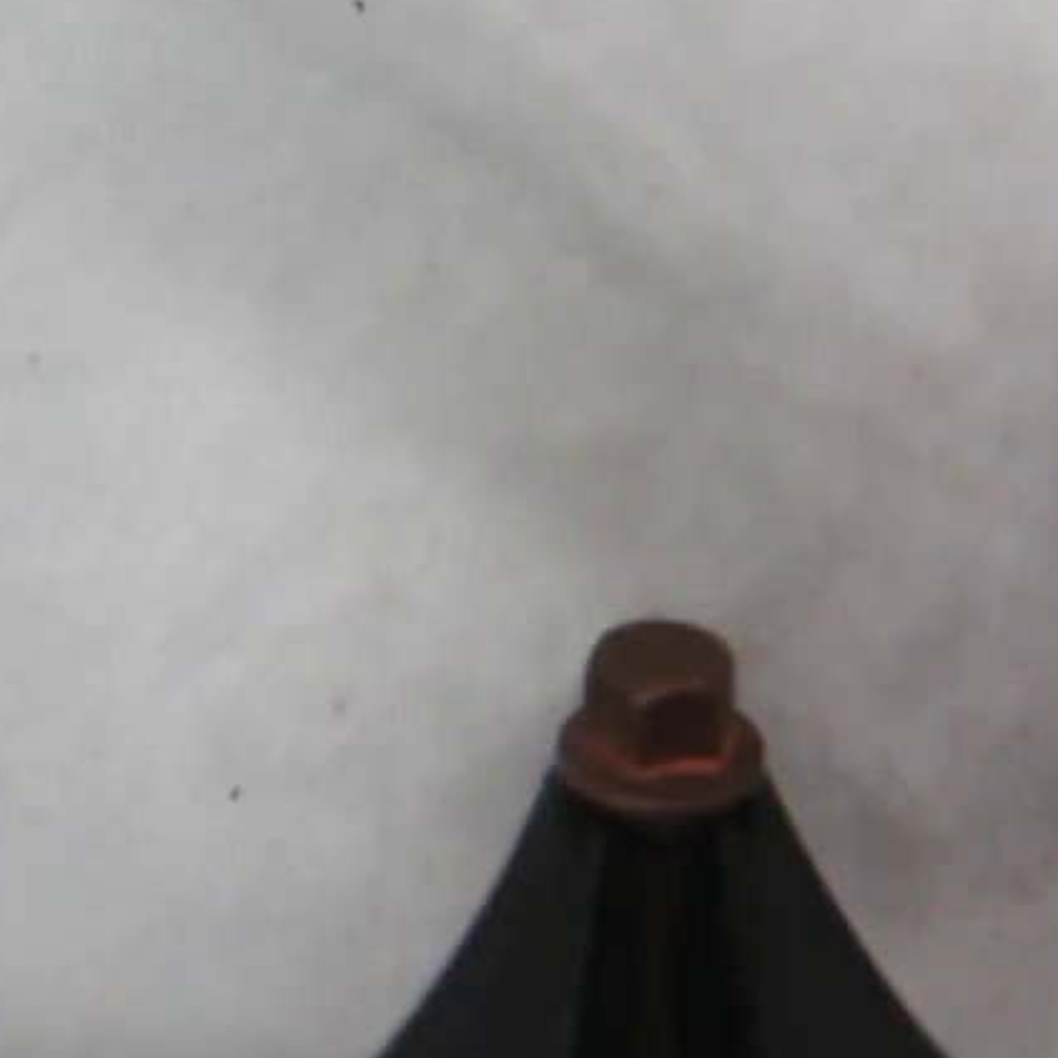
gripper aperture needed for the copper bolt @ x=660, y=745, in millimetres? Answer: 15
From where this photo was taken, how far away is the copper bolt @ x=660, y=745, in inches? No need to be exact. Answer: 4
